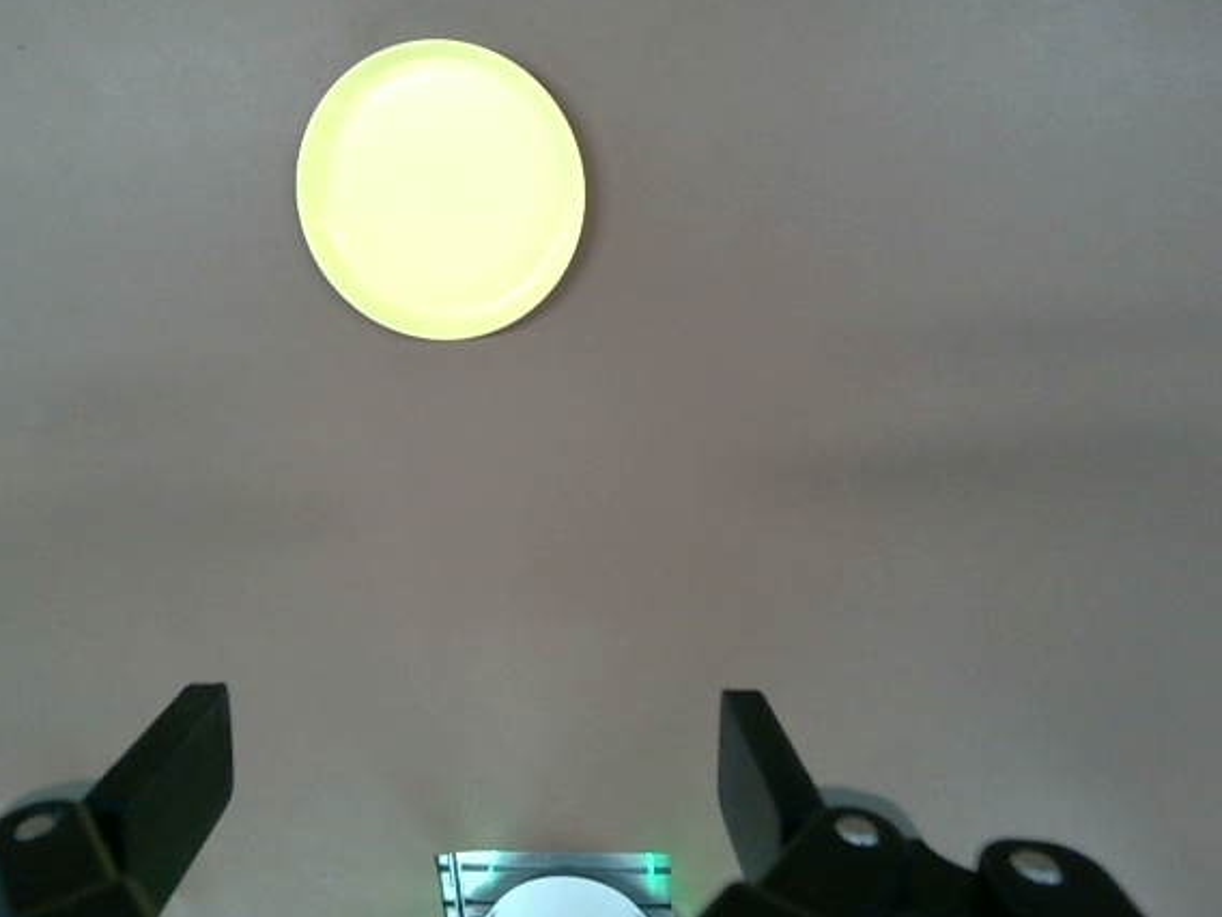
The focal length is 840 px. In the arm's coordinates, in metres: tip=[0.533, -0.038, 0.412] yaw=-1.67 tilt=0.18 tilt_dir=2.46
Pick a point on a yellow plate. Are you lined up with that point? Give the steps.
Yellow plate: pixel (444, 188)
Going straight down, the gripper lands at: (577, 334)
Error right in the picture ≈ -0.087 m
Error up in the picture ≈ 0.097 m
Picture right, in the arm's axes = (cos(yaw), sin(yaw)) = (cos(-1.67), sin(-1.67)) = (-0.099, -0.995)
Picture up, in the arm's axes = (-sin(yaw), cos(yaw)) = (0.995, -0.099)
Move = error right × picture right + error up × picture up = -0.087 × (-0.099, -0.995) + 0.097 × (0.995, -0.099) = (0.105, 0.077) m
Goal = tip + move = (0.533, -0.038) + (0.105, 0.077) = (0.638, 0.039) m
Distance to move = √(0.105² + 0.077²) = 0.130 m
Lined up (within 0.02 m)? 0.130 ≥ 0.02, so no
